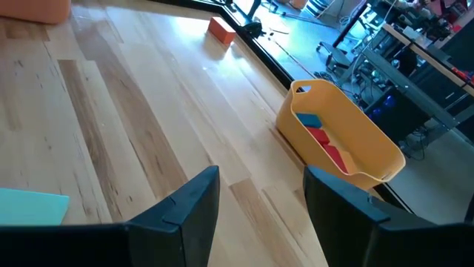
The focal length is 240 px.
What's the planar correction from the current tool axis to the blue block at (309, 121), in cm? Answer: right 12.0, then down 8.4
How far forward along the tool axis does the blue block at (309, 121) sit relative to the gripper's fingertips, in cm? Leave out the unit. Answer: 34.8
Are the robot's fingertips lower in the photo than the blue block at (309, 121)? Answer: yes
